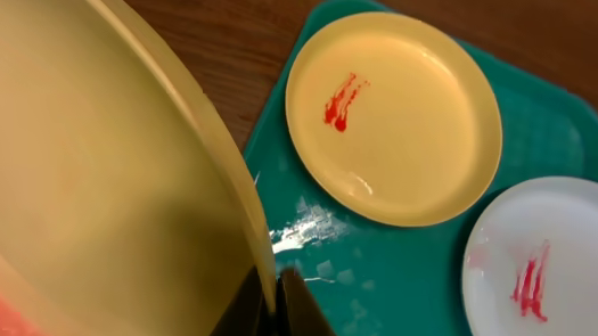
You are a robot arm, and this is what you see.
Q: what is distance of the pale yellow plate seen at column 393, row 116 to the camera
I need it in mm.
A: ~320 millimetres
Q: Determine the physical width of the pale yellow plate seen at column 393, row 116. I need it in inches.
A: ~7.5 inches
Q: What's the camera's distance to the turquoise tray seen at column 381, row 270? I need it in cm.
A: ~28.3 centimetres
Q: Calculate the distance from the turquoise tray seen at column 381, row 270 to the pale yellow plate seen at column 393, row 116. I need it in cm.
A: ~12.9 centimetres
